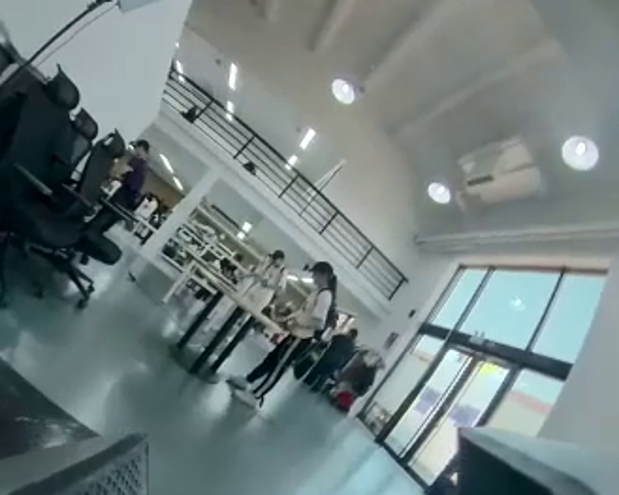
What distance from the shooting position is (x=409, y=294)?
23.852ft

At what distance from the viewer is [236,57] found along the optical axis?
659.3cm

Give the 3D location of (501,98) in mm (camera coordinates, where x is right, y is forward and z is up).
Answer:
(3578, 4631, 2921)

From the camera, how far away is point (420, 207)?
808.8cm

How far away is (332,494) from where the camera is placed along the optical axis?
6.072 ft

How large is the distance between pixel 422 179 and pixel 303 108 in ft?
12.377

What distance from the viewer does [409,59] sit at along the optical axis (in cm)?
542.4

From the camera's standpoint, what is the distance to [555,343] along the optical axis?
362.7 cm

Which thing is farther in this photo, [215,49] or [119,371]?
[215,49]

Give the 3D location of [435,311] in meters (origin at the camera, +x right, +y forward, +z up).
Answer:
(3.067, 6.430, -1.486)

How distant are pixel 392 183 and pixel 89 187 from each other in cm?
730.9

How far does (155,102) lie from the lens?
12.600 feet

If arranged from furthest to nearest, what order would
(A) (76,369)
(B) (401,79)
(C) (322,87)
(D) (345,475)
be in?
1. (C) (322,87)
2. (B) (401,79)
3. (D) (345,475)
4. (A) (76,369)

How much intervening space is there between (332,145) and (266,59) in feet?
9.207

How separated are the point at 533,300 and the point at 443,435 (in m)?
3.069

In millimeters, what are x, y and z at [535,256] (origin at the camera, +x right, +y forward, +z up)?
(4504, 4863, -44)

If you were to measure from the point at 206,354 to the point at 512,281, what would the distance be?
602.9cm

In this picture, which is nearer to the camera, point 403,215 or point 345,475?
point 345,475

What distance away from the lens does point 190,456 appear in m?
1.225

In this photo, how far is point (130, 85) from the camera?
283.7 cm

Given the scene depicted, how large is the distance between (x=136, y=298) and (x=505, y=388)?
221.19 inches

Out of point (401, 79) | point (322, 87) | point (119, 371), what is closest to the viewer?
point (119, 371)

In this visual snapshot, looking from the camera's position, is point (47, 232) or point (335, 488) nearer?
point (47, 232)
